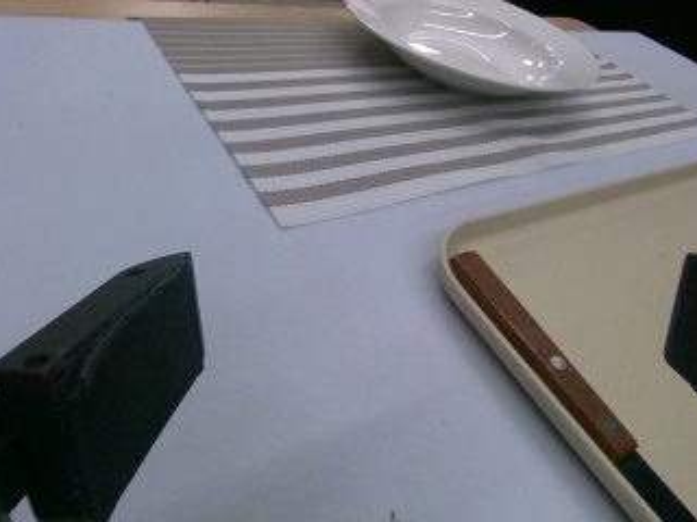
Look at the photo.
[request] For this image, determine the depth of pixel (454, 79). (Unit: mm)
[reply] Close to 327 mm.
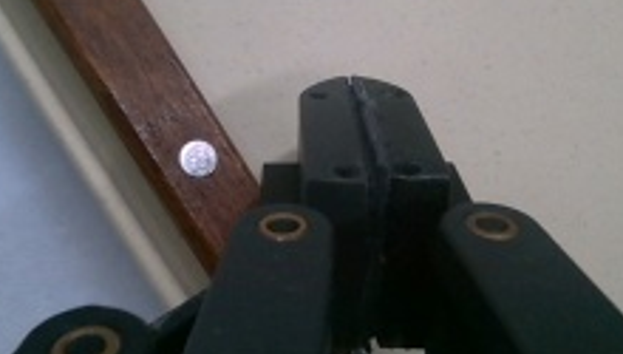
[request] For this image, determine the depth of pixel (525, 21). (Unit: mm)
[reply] Close to 139 mm.
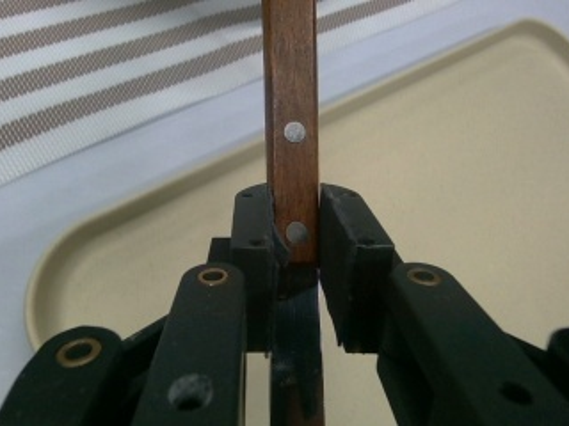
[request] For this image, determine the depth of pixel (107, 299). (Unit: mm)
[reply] Close to 141 mm.
